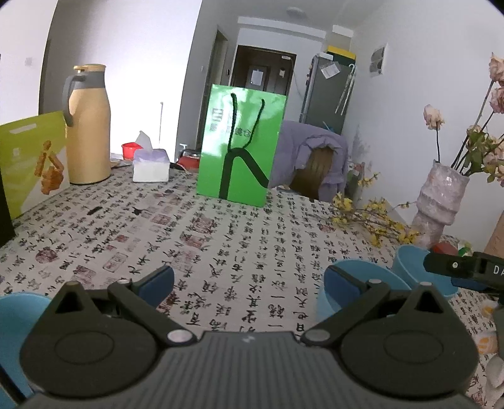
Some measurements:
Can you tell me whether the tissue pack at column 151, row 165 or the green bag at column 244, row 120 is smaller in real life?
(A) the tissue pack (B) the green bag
A
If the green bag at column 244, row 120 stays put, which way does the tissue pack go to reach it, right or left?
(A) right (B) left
A
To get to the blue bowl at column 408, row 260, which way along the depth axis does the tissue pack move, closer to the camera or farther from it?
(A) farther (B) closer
B
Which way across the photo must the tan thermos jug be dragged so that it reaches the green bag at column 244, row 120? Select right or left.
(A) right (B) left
A
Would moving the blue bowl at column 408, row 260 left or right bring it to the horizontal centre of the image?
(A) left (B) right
A
